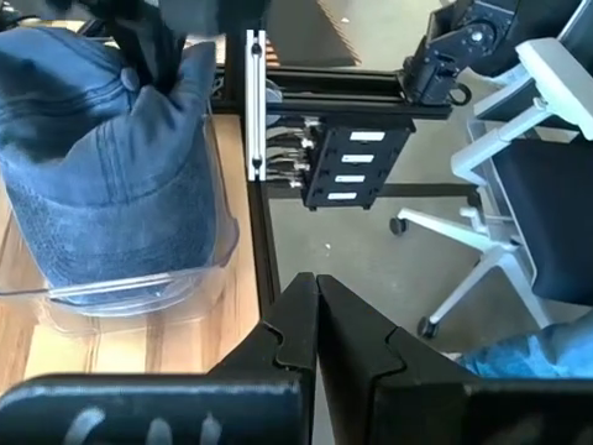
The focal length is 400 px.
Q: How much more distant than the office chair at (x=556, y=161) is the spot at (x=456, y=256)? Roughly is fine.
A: 488 mm
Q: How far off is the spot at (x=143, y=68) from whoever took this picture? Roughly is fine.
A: 291 mm
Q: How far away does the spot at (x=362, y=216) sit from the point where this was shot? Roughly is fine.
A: 1594 mm
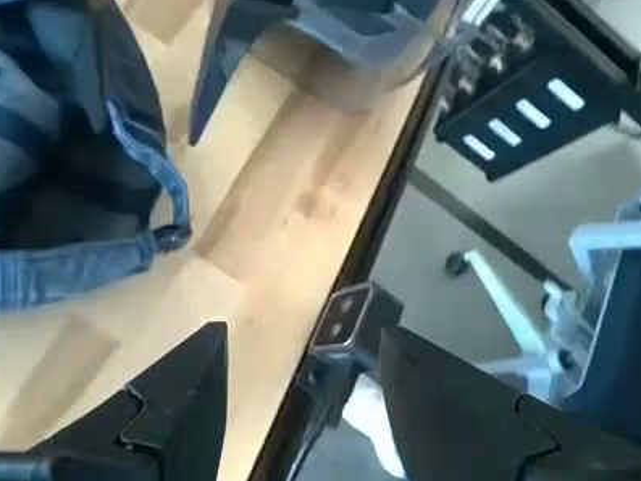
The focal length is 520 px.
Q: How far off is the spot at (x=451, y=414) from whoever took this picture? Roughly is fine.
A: 77 mm
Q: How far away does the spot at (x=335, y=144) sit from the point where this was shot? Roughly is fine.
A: 404 mm
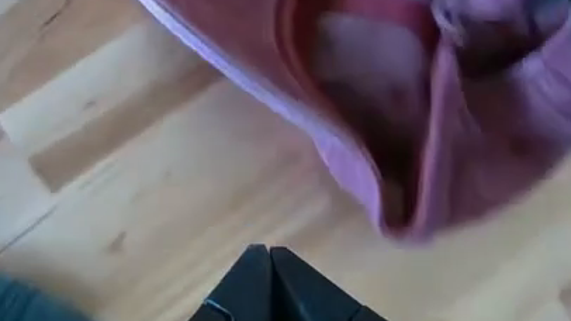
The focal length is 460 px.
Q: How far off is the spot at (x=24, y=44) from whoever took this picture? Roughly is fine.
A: 202 mm
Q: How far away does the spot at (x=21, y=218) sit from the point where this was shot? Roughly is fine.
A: 203 mm
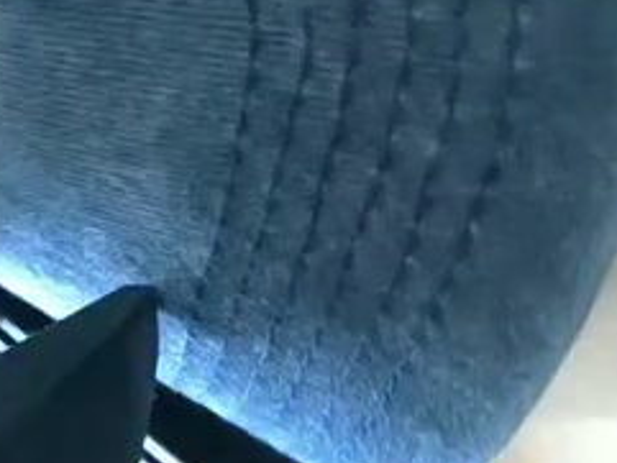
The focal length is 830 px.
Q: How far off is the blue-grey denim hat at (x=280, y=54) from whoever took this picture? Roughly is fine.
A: 98 mm
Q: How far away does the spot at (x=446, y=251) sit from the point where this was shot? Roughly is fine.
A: 106 mm
